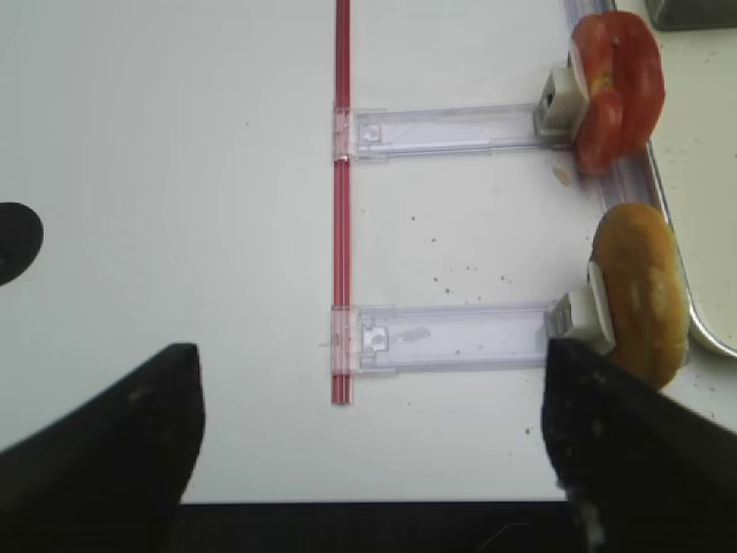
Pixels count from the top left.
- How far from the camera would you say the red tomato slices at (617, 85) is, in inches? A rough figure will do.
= 12
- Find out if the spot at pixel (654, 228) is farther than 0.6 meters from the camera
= nope
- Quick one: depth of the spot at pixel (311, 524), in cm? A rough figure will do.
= 29
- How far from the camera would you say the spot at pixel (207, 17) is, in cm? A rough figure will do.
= 43
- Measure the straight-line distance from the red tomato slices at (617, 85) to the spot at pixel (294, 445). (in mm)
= 263
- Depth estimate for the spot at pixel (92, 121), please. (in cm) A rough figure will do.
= 40
